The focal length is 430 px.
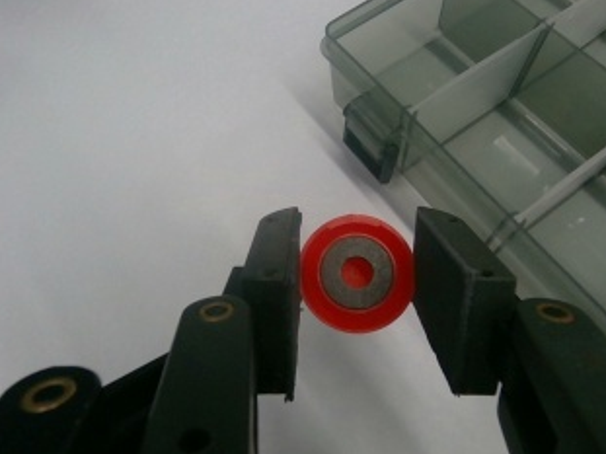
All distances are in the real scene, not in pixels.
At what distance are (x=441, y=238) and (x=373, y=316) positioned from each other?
2.1 centimetres

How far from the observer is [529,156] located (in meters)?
0.171

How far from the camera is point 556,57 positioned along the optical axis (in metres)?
0.150

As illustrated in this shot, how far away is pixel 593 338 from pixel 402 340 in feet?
0.311

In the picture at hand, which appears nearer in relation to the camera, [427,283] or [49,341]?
[427,283]

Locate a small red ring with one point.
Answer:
[355, 275]

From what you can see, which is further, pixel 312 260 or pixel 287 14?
pixel 287 14

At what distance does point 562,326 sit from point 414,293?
0.035m

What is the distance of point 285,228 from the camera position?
0.301 feet

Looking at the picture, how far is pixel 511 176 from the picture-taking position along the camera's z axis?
0.169 metres

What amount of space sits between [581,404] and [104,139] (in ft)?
0.677

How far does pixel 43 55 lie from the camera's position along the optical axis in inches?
8.85

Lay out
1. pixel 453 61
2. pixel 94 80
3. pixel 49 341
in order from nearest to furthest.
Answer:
pixel 49 341 < pixel 453 61 < pixel 94 80

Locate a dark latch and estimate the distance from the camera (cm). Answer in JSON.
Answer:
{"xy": [367, 139], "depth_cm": 15.6}

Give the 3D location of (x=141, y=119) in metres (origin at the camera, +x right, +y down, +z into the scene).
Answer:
(-0.076, -0.051, 0.202)

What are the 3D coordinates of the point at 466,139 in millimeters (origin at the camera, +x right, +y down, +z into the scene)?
(70, -37, 177)

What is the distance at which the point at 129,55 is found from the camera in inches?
8.59

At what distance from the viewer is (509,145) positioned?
174 millimetres

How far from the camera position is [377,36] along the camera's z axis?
17.3cm
